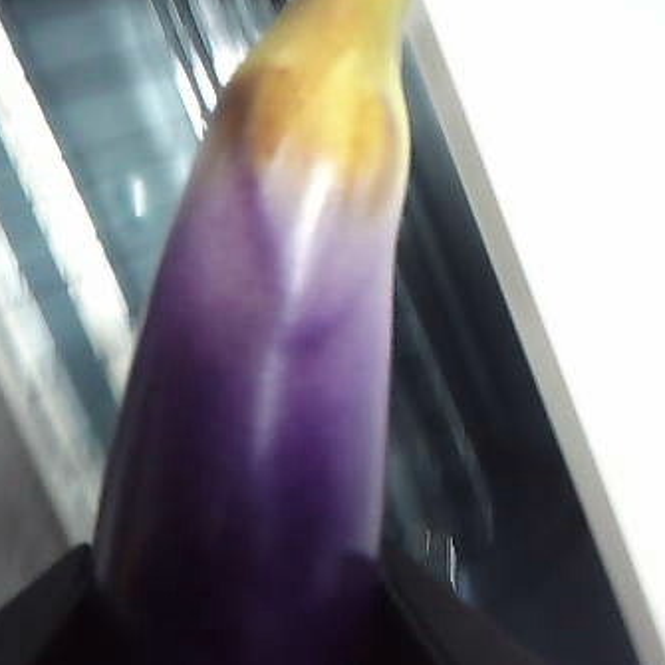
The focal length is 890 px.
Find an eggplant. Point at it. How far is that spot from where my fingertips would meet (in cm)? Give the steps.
Where the fingertips would meet: pixel (233, 571), depth ≈ 12.3 cm
Eggplant: pixel (239, 527), depth ≈ 8.8 cm
Forward = object depth - fingertip depth = 8.8 - 12.3 = -3.5 cm
Right of the fingertips ≈ 0.0 cm
Down from the fingertips ≈ -1.3 cm
Total distance = sqrt(forward^2 + right^2 + down^2) = sqrt((-3.5)^2 + 0.0^2 + (-1.3)^2) = 3.7 cm
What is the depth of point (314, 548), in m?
0.090
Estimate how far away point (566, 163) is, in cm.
19.5
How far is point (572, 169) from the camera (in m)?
0.195
